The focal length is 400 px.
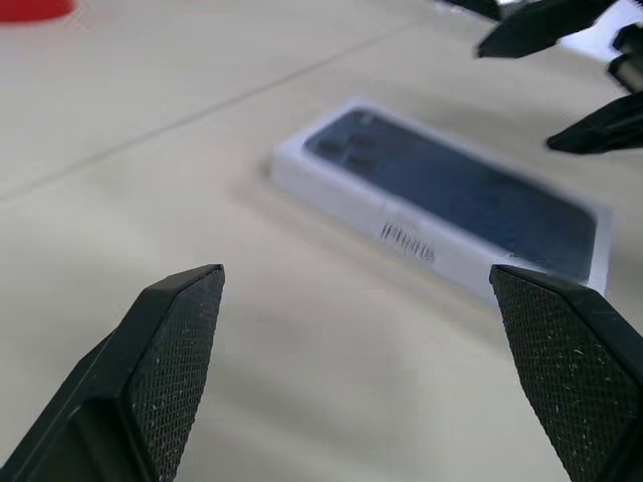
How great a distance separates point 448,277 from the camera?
0.662 feet

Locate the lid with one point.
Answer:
[453, 192]

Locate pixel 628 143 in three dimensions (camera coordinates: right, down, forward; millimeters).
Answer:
(158, -52, 200)

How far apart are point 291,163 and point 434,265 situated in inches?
3.75

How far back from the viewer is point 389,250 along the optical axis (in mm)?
213

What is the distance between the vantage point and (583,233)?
215mm

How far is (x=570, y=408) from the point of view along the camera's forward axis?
0.230 ft

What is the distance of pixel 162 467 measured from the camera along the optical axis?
0.213 ft

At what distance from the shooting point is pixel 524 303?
0.087m

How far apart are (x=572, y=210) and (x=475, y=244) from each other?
8.4cm

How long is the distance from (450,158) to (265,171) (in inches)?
4.54

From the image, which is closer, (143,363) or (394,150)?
(143,363)

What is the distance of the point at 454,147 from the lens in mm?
255

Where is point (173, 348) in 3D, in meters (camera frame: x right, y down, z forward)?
(-0.026, 0.019, 0.070)

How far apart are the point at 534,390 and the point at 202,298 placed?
74mm

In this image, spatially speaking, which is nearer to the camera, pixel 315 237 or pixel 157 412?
pixel 157 412

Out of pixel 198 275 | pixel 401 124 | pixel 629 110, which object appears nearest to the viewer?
pixel 198 275

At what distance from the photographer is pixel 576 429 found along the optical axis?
0.224 feet
